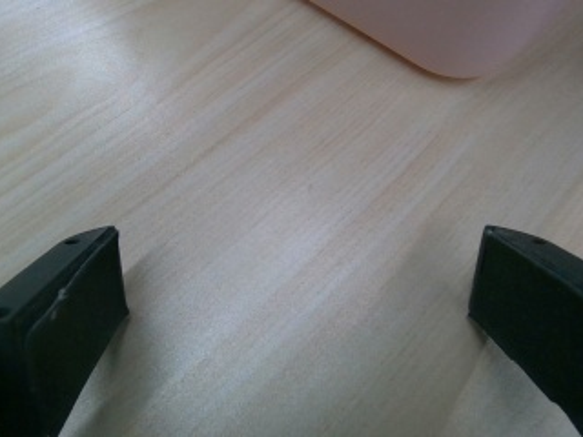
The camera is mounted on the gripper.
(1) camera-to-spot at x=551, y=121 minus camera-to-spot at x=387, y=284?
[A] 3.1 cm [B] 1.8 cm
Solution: A
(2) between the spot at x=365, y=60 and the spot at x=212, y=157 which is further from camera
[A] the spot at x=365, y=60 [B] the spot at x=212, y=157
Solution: A
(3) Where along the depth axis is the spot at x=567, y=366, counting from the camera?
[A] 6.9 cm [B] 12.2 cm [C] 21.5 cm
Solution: A
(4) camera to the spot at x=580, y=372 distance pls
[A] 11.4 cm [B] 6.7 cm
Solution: B
